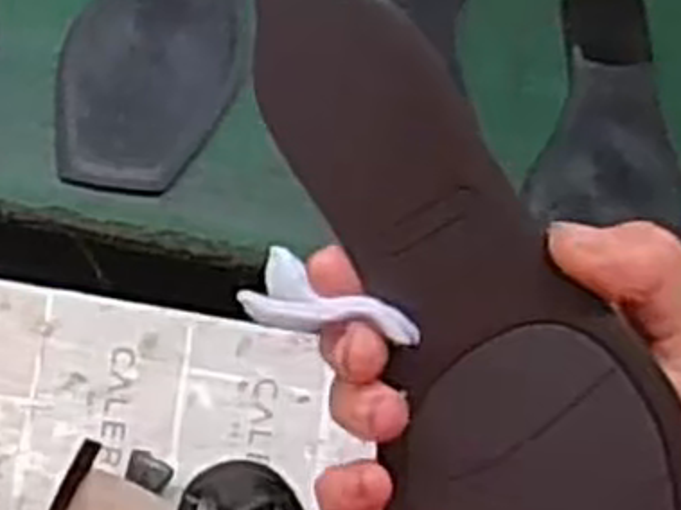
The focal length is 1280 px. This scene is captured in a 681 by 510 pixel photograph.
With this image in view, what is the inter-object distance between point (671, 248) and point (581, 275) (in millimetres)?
23

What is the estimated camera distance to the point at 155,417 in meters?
0.495

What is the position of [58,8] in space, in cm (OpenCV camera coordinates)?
(-13.2, -11.6, 59.1)

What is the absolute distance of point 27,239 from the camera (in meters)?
0.565

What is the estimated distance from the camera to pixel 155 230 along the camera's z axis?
562 millimetres

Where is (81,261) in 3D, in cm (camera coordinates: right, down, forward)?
(-11.6, 0.3, 56.6)

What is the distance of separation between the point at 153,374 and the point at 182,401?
16mm

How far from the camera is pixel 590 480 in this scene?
34.6cm

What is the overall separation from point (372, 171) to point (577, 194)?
1.002 ft

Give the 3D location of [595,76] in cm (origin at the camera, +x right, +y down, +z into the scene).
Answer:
(12.0, -8.6, 65.5)

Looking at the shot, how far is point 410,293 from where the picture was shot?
0.337 m

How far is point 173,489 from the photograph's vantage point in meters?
0.477

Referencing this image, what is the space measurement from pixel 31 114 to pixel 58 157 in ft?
0.078

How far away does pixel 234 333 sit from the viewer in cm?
51.2

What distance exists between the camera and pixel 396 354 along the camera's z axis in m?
0.338

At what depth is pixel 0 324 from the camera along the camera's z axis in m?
0.498
